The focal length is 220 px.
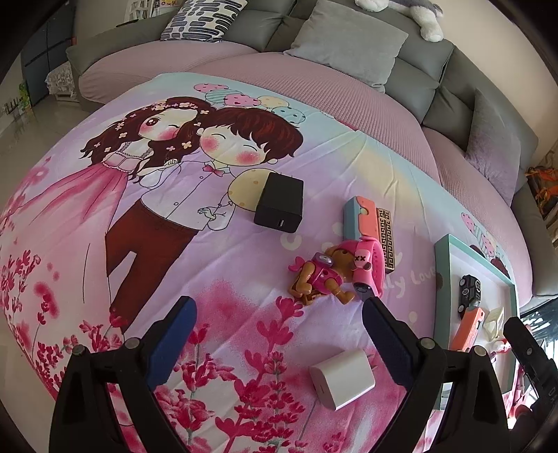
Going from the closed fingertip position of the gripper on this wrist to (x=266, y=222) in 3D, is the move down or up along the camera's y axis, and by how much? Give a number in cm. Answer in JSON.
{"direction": "up", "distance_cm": 5.1}

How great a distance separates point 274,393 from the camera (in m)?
0.135

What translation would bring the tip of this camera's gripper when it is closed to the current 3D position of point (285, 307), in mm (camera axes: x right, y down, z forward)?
(6, 22, 43)

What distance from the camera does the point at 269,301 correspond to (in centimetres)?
17.4

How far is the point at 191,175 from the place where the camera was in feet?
0.710

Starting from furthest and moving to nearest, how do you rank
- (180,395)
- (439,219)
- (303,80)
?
(303,80) > (439,219) > (180,395)

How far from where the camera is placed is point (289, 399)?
13.5 cm

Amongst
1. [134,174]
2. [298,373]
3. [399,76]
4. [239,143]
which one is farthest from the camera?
[399,76]

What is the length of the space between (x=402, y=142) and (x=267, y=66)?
0.421m

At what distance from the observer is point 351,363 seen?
139 millimetres

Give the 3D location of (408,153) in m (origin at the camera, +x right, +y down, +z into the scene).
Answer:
(0.305, -0.202, 0.403)

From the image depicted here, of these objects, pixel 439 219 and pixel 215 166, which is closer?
pixel 215 166

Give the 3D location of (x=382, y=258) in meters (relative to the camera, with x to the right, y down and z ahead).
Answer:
(0.102, 0.018, 0.193)

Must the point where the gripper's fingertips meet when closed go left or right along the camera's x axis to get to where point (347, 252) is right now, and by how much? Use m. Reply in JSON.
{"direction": "right", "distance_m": 0.060}

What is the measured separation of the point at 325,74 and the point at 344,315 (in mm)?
683

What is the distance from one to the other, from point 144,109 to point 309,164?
0.920 ft

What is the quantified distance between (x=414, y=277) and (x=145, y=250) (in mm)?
292

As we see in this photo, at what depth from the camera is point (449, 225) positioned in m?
0.287

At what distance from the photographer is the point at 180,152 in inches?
8.99

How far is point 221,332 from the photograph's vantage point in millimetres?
151

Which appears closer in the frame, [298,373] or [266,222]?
[298,373]

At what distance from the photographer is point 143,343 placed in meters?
0.066

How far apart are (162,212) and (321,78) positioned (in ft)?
1.913

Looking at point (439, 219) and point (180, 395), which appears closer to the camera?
point (180, 395)

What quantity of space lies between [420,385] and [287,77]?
61.3cm

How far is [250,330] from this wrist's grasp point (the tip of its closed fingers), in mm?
50

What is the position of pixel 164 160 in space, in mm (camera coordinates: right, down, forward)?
(-136, -96, 217)
